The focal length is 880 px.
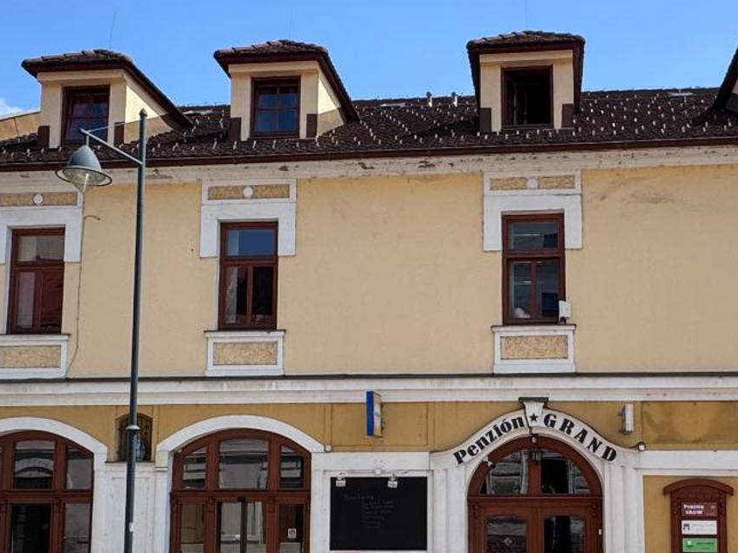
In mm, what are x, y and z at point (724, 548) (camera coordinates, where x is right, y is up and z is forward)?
(5235, -3968, 12040)

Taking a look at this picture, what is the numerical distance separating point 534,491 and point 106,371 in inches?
283

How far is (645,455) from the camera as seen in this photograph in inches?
495

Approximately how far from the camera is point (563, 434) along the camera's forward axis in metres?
12.9

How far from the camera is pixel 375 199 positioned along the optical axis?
47.9 feet

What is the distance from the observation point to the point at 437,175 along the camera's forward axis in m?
14.4

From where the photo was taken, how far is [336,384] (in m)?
13.9

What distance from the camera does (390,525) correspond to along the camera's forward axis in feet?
43.3

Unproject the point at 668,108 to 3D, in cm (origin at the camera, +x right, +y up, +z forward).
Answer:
(561, 311, 1637)

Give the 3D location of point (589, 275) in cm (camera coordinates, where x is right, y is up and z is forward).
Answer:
(346, 2, 1353)

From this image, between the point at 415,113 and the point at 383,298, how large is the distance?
5.41 meters

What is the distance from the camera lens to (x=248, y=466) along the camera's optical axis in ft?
46.3

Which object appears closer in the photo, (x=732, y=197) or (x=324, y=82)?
(x=732, y=197)

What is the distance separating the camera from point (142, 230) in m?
13.3

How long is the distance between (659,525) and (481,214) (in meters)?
5.58

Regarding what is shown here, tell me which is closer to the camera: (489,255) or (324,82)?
(489,255)

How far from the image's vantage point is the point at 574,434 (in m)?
12.8

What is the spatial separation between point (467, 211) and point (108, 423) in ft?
21.9

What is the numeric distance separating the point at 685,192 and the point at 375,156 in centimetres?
492

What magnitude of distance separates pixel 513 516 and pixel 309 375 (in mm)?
3906
